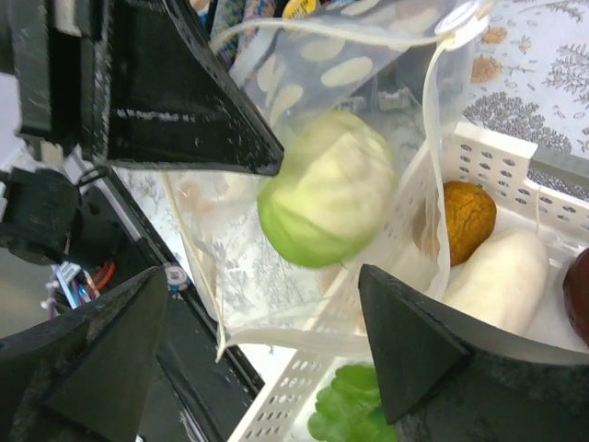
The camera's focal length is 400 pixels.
> Should a person facing the camera turn right to look at the white basket at pixel (486, 156)? Return JSON.
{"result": "no"}
> Mirror this picture across its horizontal midline: is the white radish now right or left of centre? Return JSON.
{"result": "right"}
